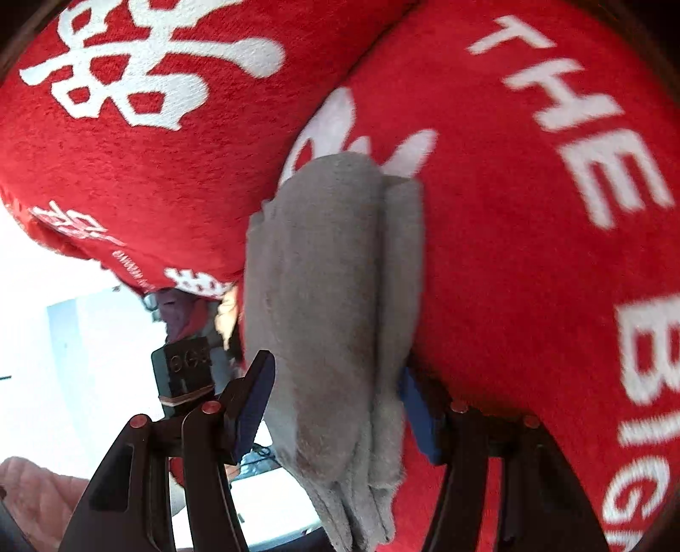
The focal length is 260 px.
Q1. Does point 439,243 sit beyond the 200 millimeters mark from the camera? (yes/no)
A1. No

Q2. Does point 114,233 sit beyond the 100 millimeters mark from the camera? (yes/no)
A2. Yes

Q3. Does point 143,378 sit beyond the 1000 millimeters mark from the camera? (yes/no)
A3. Yes

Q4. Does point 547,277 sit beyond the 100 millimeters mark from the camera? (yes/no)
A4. No

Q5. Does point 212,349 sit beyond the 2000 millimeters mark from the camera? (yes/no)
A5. No

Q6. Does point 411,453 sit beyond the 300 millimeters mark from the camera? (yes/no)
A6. No

